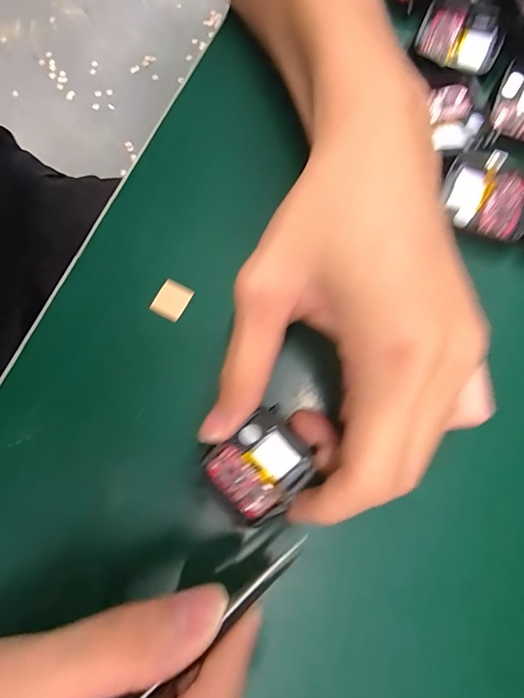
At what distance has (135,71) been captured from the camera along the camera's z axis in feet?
3.634

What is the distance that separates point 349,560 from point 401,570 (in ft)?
0.115

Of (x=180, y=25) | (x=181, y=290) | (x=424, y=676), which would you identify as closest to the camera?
(x=181, y=290)

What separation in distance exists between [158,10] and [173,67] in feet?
0.695

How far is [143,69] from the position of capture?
1108 mm

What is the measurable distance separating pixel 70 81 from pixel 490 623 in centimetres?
143.7

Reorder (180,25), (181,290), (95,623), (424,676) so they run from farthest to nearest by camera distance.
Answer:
(180,25) > (424,676) > (181,290) > (95,623)

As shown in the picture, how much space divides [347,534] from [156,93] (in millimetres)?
1243

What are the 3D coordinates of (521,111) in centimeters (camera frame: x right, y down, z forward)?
(13.2, -12.1, 20.1)

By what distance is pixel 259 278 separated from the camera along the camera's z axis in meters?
0.145

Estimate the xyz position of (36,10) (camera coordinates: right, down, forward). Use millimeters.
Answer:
(-678, -1018, 1187)

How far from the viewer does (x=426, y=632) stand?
25.7cm

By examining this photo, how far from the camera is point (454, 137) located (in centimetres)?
19.5

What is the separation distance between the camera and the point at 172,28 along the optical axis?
114.0 cm

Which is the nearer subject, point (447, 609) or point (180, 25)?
point (447, 609)

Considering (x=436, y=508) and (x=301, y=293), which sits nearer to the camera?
(x=301, y=293)

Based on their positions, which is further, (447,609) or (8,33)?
(8,33)

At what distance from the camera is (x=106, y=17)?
1.159m

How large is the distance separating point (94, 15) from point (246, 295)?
1.493 m

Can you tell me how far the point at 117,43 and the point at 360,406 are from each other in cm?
142.6

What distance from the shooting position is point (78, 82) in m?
1.133

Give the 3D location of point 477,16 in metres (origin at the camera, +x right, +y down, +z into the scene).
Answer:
(0.114, -0.175, 0.209)

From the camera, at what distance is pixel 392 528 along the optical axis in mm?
287
